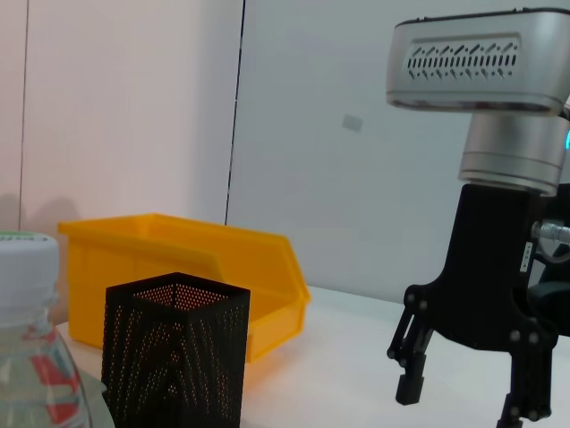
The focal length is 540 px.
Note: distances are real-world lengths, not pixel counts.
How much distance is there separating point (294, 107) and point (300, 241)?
0.687 feet

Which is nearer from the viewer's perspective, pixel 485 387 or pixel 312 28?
pixel 485 387

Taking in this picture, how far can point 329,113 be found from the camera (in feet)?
2.714

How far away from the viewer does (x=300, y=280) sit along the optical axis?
1.838ft

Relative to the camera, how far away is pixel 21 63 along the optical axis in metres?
0.526

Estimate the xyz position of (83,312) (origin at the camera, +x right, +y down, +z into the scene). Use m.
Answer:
(-0.192, 0.094, 0.522)

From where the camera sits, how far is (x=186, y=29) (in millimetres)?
749

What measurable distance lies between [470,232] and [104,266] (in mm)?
339

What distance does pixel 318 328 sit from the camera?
0.660m

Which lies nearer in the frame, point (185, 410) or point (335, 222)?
point (185, 410)

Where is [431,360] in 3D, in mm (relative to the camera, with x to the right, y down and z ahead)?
(157, 157, 589)

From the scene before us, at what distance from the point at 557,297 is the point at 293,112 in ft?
2.760

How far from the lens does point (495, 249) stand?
11.03 inches

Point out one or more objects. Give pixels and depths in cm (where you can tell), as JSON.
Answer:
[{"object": "black mesh pen holder", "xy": [173, 358]}, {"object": "yellow bin", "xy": [178, 259], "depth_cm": 46.1}]

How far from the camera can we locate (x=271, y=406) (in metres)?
0.451

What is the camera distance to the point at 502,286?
0.279 metres

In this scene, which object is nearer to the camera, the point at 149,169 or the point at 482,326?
the point at 482,326

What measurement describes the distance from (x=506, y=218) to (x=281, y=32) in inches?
25.17
